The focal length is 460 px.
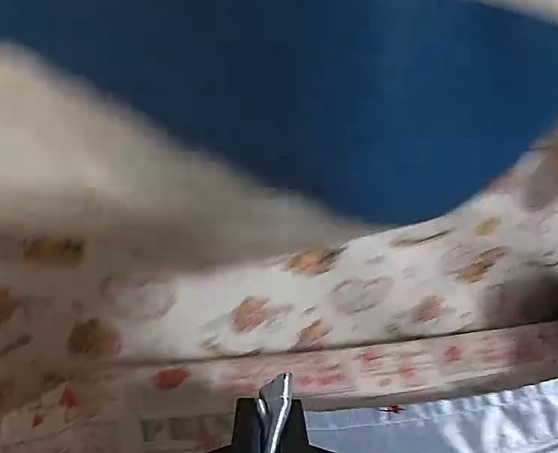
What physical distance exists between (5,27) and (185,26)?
0.031m

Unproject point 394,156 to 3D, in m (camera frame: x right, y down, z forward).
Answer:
(0.024, -0.015, 0.095)

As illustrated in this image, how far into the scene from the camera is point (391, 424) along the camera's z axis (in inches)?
7.03

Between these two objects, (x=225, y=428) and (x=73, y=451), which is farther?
(x=225, y=428)

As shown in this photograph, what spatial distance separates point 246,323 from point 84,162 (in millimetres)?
167

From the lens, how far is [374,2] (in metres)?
0.075

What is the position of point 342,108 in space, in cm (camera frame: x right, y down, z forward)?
(1.2, -2.2, 8.4)

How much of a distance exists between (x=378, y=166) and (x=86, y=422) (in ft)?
0.489

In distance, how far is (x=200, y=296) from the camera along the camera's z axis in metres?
0.218

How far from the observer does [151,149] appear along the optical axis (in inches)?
3.25

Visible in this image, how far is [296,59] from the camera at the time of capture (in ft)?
0.250

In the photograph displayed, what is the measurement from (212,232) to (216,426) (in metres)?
0.116

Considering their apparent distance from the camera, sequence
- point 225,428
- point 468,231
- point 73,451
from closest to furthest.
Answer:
point 73,451
point 225,428
point 468,231

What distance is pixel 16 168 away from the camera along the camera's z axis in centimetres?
8.2

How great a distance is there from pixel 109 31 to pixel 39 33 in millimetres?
12

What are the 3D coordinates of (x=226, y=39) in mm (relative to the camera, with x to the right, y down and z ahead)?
(-8, -31, 71)

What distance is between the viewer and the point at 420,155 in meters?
0.098

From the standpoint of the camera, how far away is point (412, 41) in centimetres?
8.3

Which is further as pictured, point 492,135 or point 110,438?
point 110,438

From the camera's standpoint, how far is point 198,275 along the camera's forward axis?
0.212m

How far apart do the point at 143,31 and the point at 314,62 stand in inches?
1.15

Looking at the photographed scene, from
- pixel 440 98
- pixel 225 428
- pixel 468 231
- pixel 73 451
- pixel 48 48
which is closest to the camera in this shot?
pixel 48 48

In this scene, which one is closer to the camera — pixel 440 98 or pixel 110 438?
pixel 440 98
